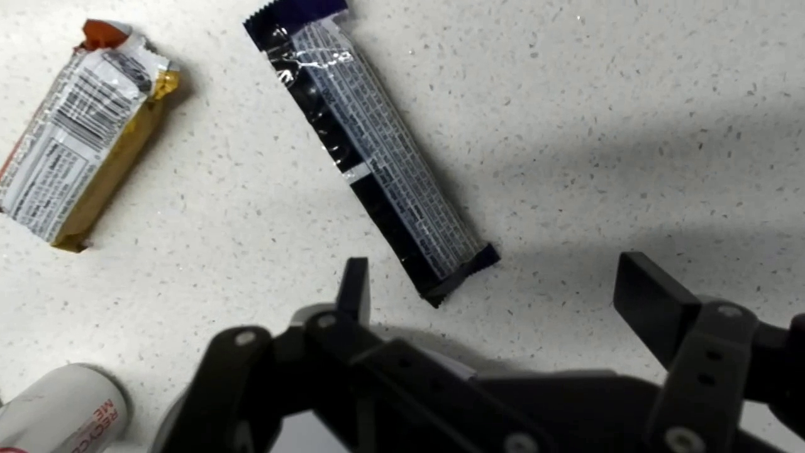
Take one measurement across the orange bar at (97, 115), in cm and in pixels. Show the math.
True size ~ 11.3 cm
Endpoints: (31, 231), (144, 36)
Size in the image = sqrt((144 - 31)**2 + (231 - 36)**2) = 225 px
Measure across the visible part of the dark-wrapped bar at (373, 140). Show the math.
True size ~ 3.8 cm
Endpoints: (336, 166), (403, 121)
Size in the image = sqrt((403 - 336)**2 + (166 - 121)**2) = 81 px
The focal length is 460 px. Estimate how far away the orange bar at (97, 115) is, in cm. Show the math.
Distance from the camera = focal length * true size / size in the image = 460 * 11.3 / 225 = 23.1 cm
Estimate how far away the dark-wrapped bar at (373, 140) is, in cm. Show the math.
Distance from the camera = focal length * true size / size in the image = 460 * 3.8 / 81 = 21.6 cm
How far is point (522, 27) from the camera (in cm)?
20.7
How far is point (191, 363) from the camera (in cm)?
27.7
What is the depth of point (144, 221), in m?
0.250
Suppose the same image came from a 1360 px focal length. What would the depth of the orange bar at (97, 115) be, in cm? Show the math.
Distance from the camera = focal length * true size / size in the image = 1360 * 11.3 / 225 = 68.3 cm
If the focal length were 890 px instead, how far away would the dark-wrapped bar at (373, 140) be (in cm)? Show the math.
Distance from the camera = focal length * true size / size in the image = 890 * 3.8 / 81 = 41.8 cm
